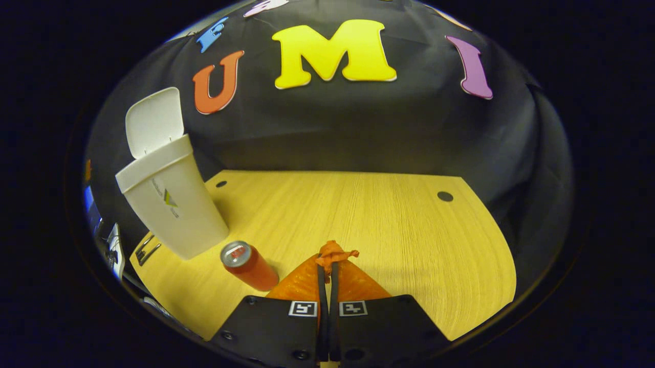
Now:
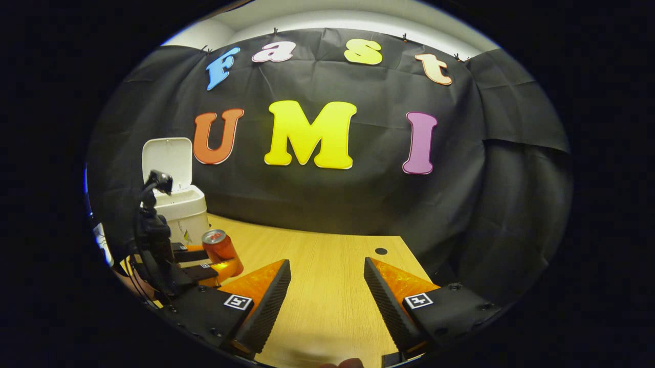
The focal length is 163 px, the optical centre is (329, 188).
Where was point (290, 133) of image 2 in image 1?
[304, 51]
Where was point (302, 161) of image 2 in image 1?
[326, 77]
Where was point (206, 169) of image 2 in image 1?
[210, 119]
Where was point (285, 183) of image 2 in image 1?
[308, 108]
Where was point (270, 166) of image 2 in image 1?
[284, 92]
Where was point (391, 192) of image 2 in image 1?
[450, 116]
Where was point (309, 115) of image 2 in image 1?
[324, 33]
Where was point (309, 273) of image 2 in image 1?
[351, 230]
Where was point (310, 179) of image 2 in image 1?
[341, 98]
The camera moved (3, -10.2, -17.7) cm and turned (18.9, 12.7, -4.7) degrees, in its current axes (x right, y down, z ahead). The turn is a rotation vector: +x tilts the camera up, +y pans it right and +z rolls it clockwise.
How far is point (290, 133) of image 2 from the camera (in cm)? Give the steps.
Match in image 1: (304, 51)
Lens distortion: too large to triangulate
Estimated depth: about 59.9 cm
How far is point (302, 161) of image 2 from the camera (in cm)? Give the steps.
Match in image 1: (326, 77)
Lens distortion: too large to triangulate
Estimated depth: about 62.4 cm
